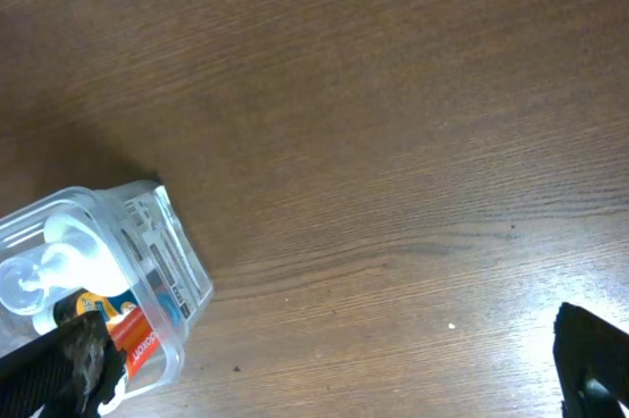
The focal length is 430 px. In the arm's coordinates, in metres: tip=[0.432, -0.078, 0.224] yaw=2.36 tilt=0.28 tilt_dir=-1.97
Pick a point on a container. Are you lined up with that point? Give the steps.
Container: pixel (94, 238)
Where the gripper would land: (350, 175)
Offset right in the image: about -0.143 m
Offset up in the image: about -0.025 m
Image right, in the arm's axes = (cos(yaw), sin(yaw)) = (cos(2.36), sin(2.36)) = (-0.710, 0.704)
Image up, in the arm's axes = (-sin(yaw), cos(yaw)) = (-0.704, -0.710)
Move = offset right * image right + offset up * image up = -0.143 * (-0.710, 0.704) + (-0.025) * (-0.704, -0.710) = (0.119, -0.083) m
Goal = tip + move = (0.432, -0.078) + (0.119, -0.083) = (0.551, -0.161) m
Distance to move = sqrt(0.119^2 + (-0.083)^2) = 0.145 m
Lined up (within 0.02 m)? 0.145 >= 0.02, so no
